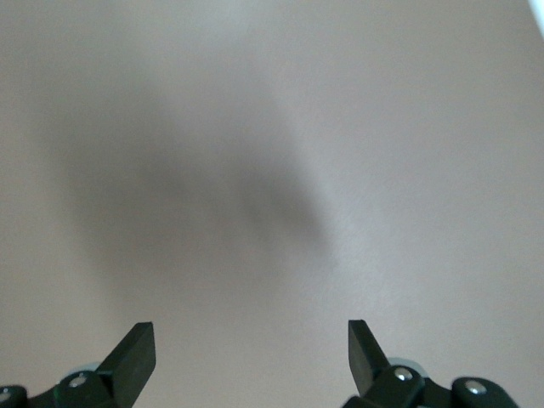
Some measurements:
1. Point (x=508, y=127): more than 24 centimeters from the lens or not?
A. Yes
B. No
A
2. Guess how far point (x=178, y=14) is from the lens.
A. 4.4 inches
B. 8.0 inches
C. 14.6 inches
C
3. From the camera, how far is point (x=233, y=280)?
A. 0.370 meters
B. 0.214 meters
A
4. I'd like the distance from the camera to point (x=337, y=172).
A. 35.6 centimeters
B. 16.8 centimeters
A
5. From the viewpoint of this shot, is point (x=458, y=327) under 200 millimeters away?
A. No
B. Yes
A
